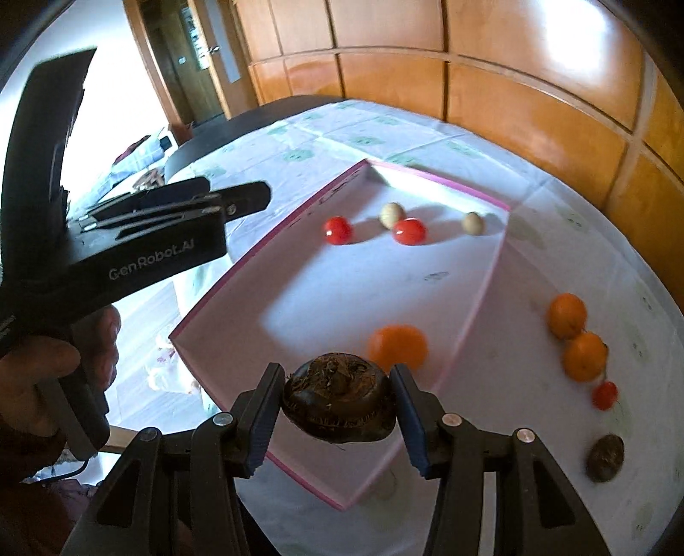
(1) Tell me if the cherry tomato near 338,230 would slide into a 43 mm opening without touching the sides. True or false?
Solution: true
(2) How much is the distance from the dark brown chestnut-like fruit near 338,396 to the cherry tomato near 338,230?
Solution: ~172 mm
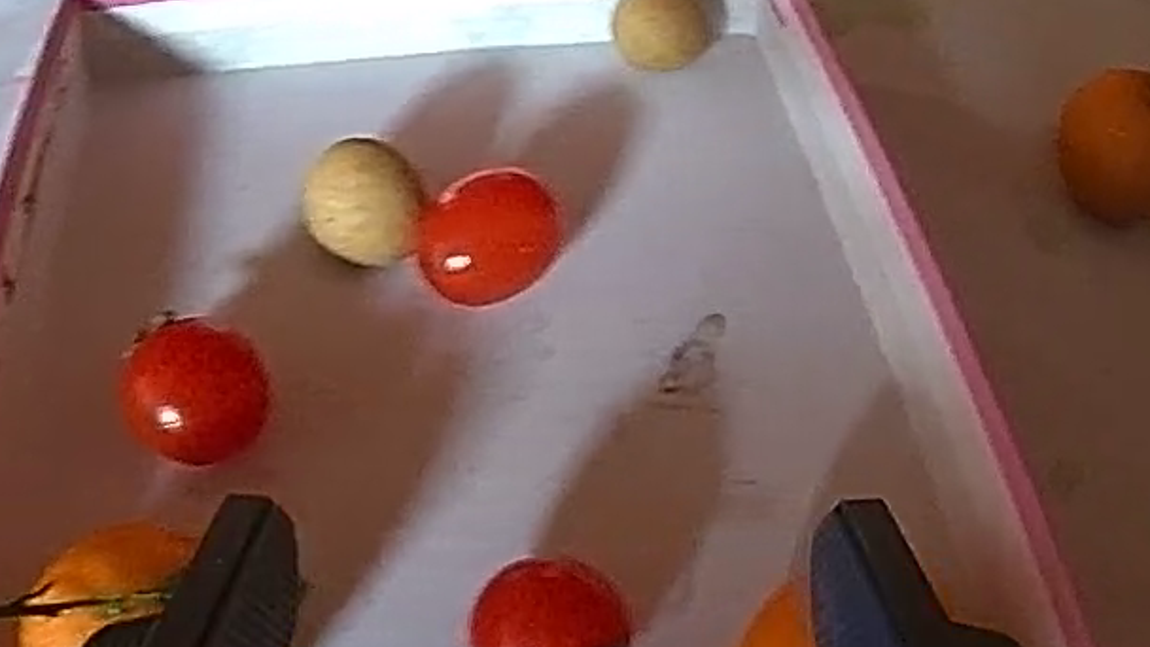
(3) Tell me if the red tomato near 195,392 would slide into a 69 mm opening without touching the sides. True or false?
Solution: true
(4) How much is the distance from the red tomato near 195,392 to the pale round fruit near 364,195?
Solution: ~56 mm
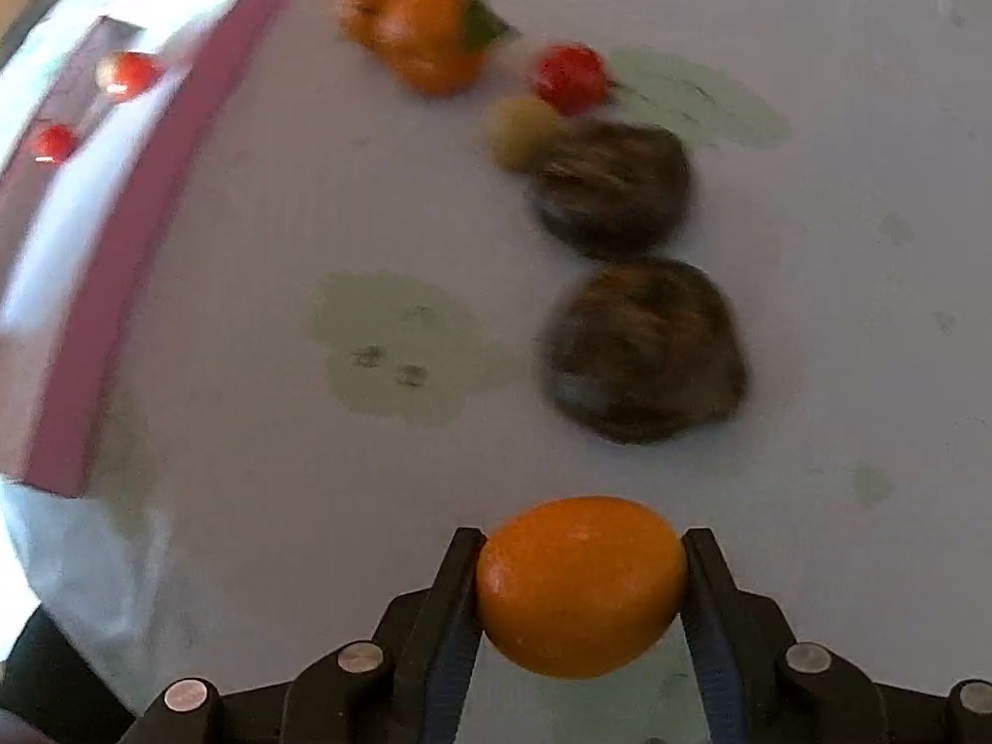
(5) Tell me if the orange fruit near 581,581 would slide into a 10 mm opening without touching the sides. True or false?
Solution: false
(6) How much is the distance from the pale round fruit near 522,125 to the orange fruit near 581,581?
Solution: ~137 mm
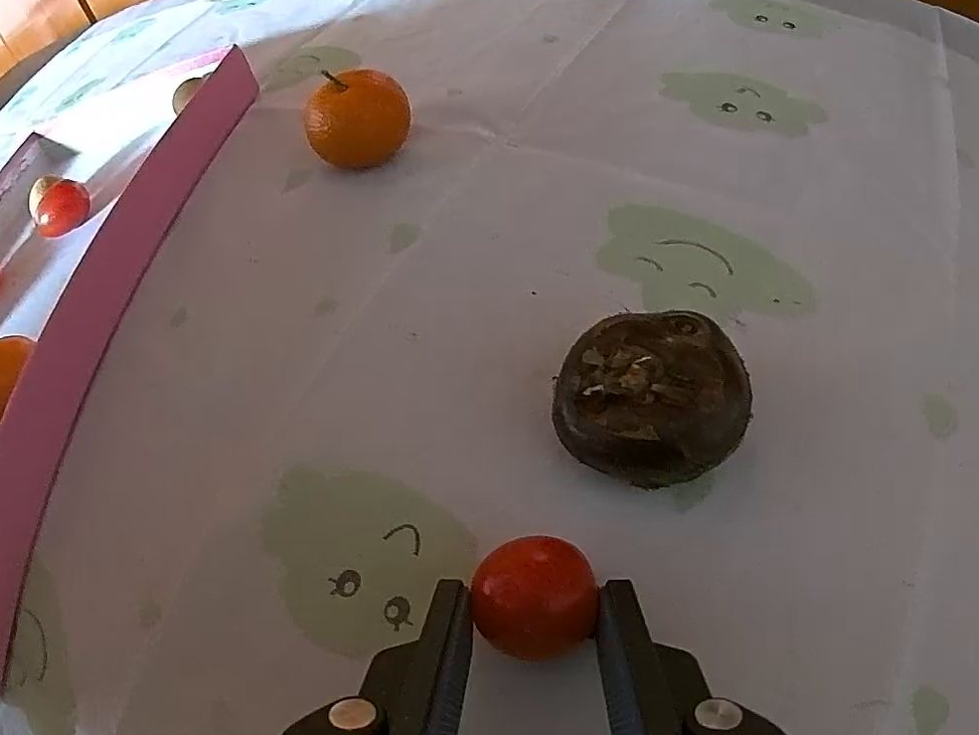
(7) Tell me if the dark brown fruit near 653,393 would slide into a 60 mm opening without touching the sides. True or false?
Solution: true
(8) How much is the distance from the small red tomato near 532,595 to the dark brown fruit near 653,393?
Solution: ~49 mm
